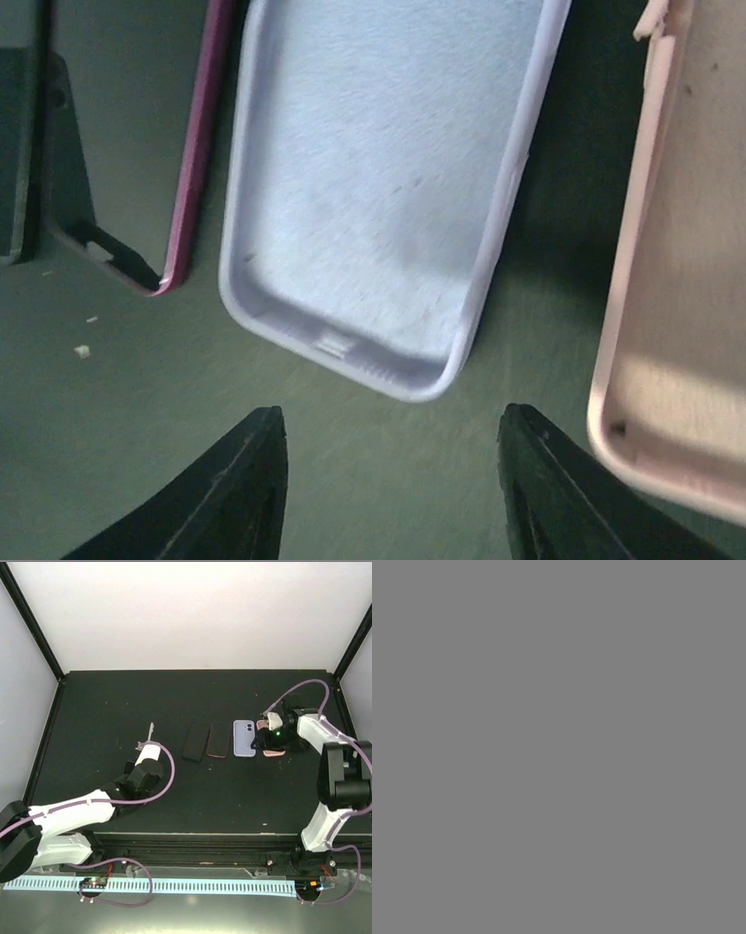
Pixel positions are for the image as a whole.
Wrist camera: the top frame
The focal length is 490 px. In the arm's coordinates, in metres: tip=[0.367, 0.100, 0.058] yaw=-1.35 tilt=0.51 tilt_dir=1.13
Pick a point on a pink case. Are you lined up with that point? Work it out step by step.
Pink case: at (710, 247)
Where the gripper would land: (447, 371)
Offset right in the image ≈ 0.055 m
Offset up in the image ≈ 0.035 m
Image right, in the arm's axes = (cos(yaw), sin(yaw)) = (cos(-1.35), sin(-1.35)) = (0.219, -0.976)
Image up, in the arm's axes = (-sin(yaw), cos(yaw)) = (0.976, 0.219)
Move = offset right × image right + offset up × image up = 0.055 × (0.219, -0.976) + 0.035 × (0.976, 0.219) = (0.046, -0.046) m
New position = tip + move = (0.367, 0.100) + (0.046, -0.046) = (0.413, 0.054) m
Length of the move = √(0.046² + (-0.046)²) = 0.065 m
Lined up (within 0.02 m)? 0.065 ≥ 0.02, so no
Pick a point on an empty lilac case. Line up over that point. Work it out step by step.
Empty lilac case: at (385, 147)
Where the gripper would land: (447, 371)
Offset right in the image ≈ -0.018 m
Offset up in the image ≈ 0.057 m
Image right, in the arm's axes = (cos(yaw), sin(yaw)) = (cos(-1.35), sin(-1.35)) = (0.219, -0.976)
Image up, in the arm's axes = (-sin(yaw), cos(yaw)) = (0.976, 0.219)
Move = offset right × image right + offset up × image up = -0.018 × (0.219, -0.976) + 0.057 × (0.976, 0.219) = (0.052, 0.030) m
New position = tip + move = (0.367, 0.100) + (0.052, 0.030) = (0.419, 0.130) m
Length of the move = √(0.052² + 0.030²) = 0.060 m
Lined up to begin with (within 0.02 m)? 0.060 ≥ 0.02, so no
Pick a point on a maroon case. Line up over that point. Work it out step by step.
Maroon case: at (136, 98)
Where the gripper would land: (447, 371)
Offset right in the image ≈ -0.104 m
Offset up in the image ≈ 0.077 m
Image right, in the arm's axes = (cos(yaw), sin(yaw)) = (cos(-1.35), sin(-1.35)) = (0.219, -0.976)
Image up, in the arm's axes = (-sin(yaw), cos(yaw)) = (0.976, 0.219)
Move = offset right × image right + offset up × image up = -0.104 × (0.219, -0.976) + 0.077 × (0.976, 0.219) = (0.052, 0.118) m
New position = tip + move = (0.367, 0.100) + (0.052, 0.118) = (0.419, 0.218) m
Length of the move = √(0.052² + 0.118²) = 0.129 m
Lined up to begin with (within 0.02 m)? 0.129 ≥ 0.02, so no
